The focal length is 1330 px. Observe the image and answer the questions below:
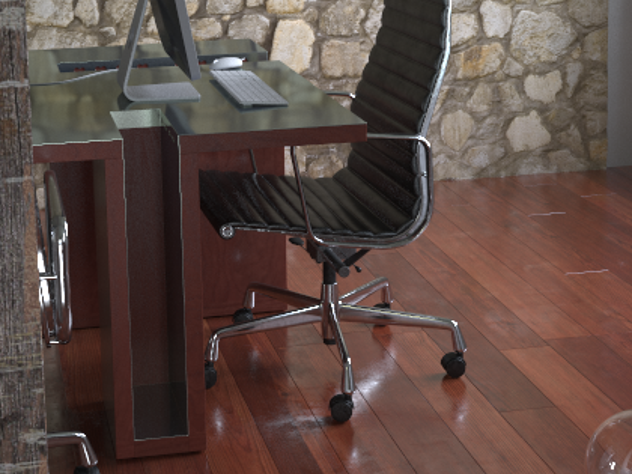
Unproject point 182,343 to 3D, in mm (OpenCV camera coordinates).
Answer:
(-300, 237, 3038)

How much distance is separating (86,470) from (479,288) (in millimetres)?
1625

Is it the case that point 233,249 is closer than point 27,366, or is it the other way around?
point 27,366

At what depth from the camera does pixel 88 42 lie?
4830 mm

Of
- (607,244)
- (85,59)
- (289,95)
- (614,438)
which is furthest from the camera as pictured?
(607,244)

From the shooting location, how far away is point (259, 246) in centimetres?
387

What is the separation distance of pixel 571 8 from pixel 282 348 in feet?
7.45

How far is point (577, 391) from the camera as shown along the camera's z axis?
135 inches

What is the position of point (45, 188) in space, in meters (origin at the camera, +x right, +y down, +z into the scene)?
(-0.54, -0.09, 2.67)

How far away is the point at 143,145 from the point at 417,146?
2.14 feet

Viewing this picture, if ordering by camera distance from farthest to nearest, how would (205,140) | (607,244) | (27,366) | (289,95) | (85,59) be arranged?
(607,244) → (85,59) → (289,95) → (205,140) → (27,366)

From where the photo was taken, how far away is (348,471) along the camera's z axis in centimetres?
301

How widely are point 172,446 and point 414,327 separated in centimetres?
100

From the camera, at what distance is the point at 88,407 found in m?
3.32

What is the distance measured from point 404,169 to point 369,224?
0.52ft

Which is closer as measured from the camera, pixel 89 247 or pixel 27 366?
pixel 27 366

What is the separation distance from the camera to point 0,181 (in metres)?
2.02

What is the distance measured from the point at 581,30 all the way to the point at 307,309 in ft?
7.66

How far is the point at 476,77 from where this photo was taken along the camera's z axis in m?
5.25

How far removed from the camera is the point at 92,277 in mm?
3770

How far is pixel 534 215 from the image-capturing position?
16.0 ft

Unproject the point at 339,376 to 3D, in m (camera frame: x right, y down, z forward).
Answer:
(0.06, 0.35, 3.50)
